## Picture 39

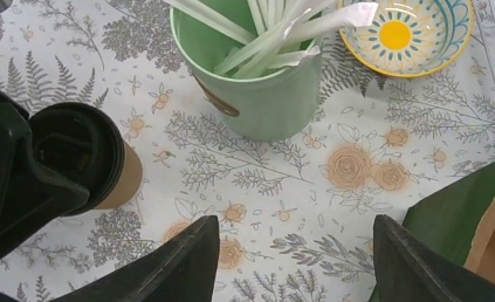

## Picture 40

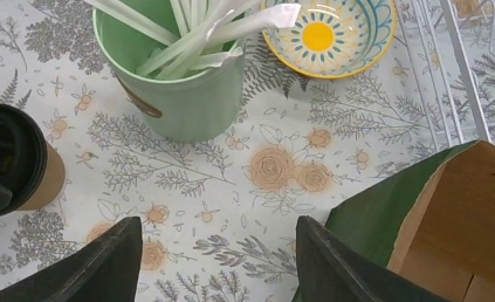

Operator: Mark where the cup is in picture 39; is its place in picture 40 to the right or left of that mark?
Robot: Left
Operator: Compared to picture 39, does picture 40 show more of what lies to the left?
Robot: No
